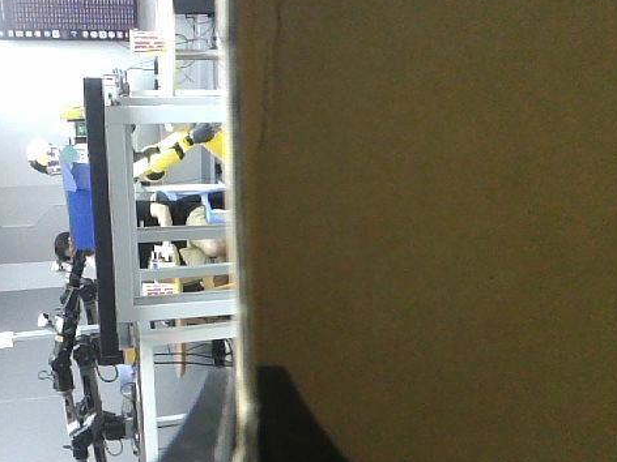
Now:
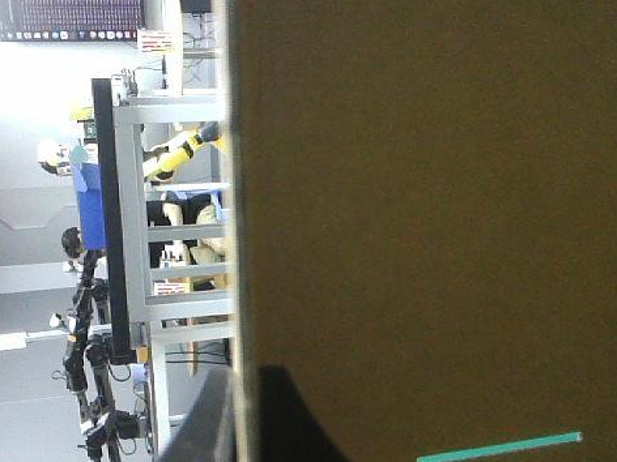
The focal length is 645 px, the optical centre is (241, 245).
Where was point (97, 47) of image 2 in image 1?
[89, 47]
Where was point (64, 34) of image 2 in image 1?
[56, 33]
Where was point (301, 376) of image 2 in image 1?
moved
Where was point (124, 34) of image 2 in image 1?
[116, 34]
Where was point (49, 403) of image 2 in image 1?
[34, 404]
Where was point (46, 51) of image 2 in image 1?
[37, 49]
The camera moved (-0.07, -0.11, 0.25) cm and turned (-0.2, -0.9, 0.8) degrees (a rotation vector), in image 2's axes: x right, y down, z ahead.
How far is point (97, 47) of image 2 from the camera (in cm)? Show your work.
Same point in image 1: (89, 47)
Lens distortion: small
Corrected for the turn = (89, 47) rotated by (0.2, 0.9, -0.8) degrees = (97, 47)
Parallax in x = 97 - 97 = 0 px, too small to triangulate
Depth ≈ 457.3 cm
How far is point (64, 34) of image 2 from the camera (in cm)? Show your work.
Same point in image 1: (56, 33)
Lens distortion: small
Corrected for the turn = (56, 33) rotated by (0.2, 0.9, -0.8) degrees = (64, 34)
Parallax in x = 64 - 64 = 0 px, too small to triangulate
Depth ≈ 449.8 cm
